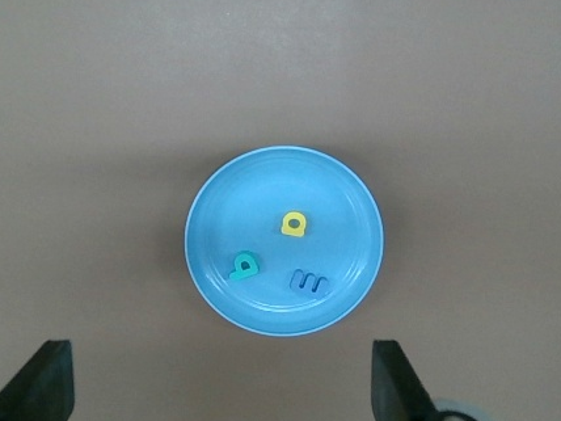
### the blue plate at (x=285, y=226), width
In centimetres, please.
About 19.6 cm.

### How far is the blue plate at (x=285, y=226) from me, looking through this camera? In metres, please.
The depth is 0.515 m.

